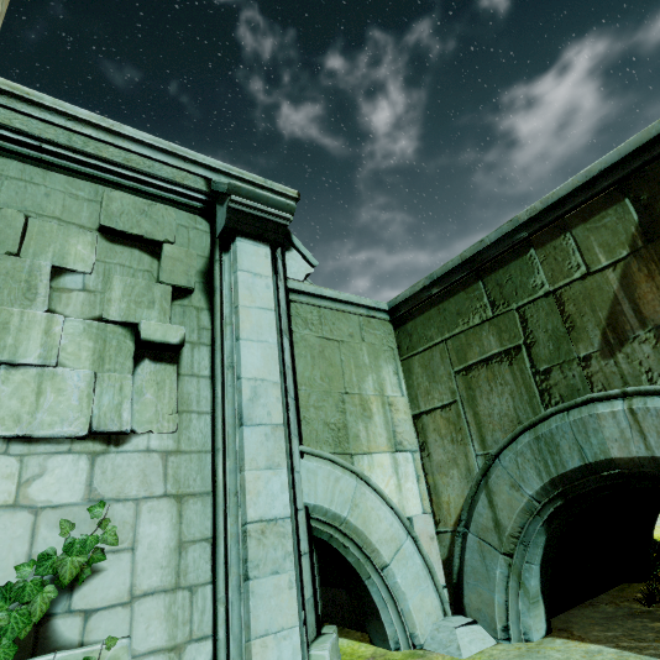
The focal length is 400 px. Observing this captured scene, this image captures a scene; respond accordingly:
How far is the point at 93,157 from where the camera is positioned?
14.7 feet

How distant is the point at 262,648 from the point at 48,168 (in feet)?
17.2

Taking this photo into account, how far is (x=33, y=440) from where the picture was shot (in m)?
3.26

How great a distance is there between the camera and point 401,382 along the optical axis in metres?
6.57

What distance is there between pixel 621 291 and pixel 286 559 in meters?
4.36

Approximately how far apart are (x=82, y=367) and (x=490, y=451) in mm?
4845

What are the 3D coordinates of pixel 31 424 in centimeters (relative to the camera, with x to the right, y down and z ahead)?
(-251, 80, 323)

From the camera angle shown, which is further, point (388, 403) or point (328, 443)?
point (388, 403)

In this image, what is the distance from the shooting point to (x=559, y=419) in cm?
446

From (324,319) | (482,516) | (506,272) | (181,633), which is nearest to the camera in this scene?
(181,633)

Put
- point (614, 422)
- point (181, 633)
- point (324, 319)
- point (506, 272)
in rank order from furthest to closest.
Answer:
1. point (324, 319)
2. point (506, 272)
3. point (614, 422)
4. point (181, 633)

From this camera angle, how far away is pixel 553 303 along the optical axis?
4829 millimetres

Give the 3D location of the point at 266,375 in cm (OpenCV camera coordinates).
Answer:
(-71, 50, 437)

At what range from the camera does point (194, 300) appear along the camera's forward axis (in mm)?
4675

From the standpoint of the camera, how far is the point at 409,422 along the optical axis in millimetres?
6310

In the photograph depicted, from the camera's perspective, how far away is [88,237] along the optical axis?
166 inches

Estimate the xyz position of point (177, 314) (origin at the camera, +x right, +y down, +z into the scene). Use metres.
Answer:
(-1.75, -0.17, 4.48)

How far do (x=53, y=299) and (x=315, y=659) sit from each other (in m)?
4.22

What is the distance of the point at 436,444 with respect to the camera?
232 inches

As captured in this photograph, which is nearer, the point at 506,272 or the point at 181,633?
the point at 181,633

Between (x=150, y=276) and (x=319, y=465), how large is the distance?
3030mm

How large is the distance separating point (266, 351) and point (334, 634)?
9.97 feet
